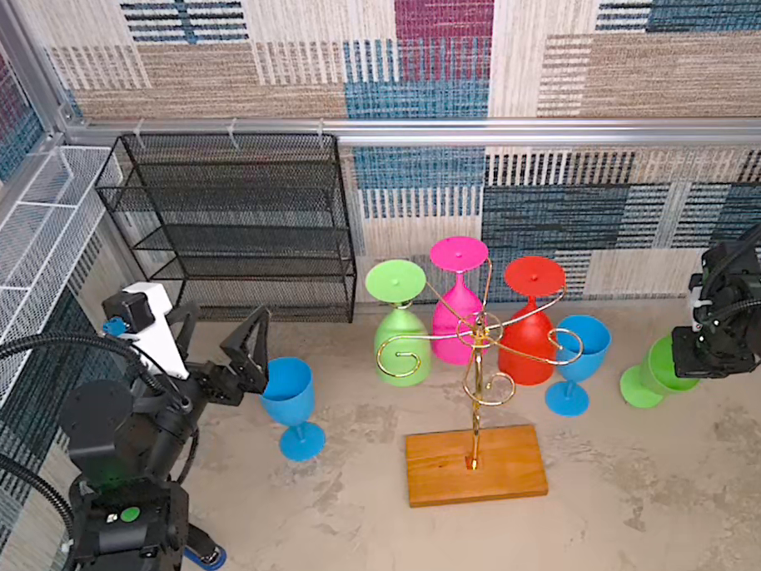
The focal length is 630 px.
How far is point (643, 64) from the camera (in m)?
0.91
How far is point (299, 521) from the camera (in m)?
0.96
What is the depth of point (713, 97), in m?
0.95
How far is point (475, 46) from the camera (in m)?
0.88
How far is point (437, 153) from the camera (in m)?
1.02
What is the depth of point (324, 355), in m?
1.17
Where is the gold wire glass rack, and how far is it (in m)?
(482, 390), 0.794 m
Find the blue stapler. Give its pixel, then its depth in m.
(201, 548), 0.875 m
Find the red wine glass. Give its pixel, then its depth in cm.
(527, 344), 84.0 cm
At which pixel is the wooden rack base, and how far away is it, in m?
(463, 464), 0.989 m
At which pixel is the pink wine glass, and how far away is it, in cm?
(460, 325), 76.8 cm
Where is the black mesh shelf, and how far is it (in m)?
(219, 220), 1.105 m
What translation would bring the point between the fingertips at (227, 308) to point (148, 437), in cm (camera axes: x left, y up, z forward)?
2.4, -12.5, -13.4
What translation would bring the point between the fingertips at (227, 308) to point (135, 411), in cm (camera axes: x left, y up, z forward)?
2.0, -10.0, -16.6
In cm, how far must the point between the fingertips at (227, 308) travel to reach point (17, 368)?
25.3
